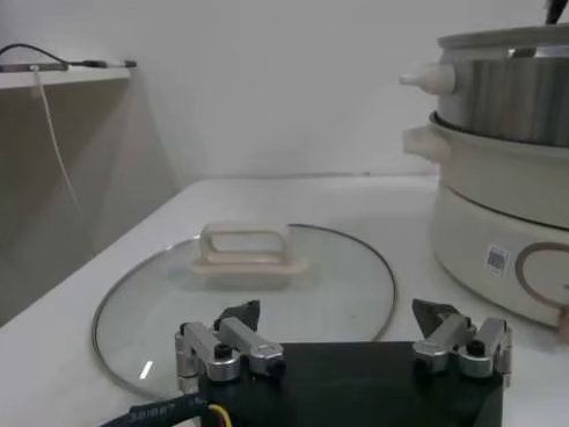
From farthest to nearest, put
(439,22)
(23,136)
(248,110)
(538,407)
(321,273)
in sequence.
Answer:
(23,136) > (248,110) > (439,22) > (321,273) > (538,407)

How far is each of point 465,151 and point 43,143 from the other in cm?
81.1

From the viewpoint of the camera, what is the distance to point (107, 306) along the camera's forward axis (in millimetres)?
376

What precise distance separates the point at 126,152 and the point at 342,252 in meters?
0.534

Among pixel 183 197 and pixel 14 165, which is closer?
pixel 183 197

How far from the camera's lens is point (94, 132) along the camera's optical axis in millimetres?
773

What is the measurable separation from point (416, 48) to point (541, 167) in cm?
42.7

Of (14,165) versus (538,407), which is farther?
(14,165)

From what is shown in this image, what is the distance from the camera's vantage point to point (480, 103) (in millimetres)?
276

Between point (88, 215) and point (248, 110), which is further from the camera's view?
point (88, 215)

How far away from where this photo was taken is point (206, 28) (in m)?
0.657

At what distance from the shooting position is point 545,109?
0.760 ft

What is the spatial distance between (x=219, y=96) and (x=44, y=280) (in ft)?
2.083

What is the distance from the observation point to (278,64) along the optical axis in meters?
0.655

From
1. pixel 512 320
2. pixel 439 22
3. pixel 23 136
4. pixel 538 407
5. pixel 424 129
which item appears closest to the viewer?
pixel 538 407

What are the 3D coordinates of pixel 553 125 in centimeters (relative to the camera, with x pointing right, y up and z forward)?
(17.3, 5.6, 23.0)

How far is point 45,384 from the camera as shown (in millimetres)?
292

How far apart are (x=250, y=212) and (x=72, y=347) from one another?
30.0cm

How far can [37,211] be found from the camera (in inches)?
34.30

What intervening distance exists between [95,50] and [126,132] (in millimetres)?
149

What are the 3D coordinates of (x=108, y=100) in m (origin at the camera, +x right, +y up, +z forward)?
(-0.327, 0.211, 0.741)

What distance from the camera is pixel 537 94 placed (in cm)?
23.3

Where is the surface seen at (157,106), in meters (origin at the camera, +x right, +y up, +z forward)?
(-0.234, 0.198, 0.727)
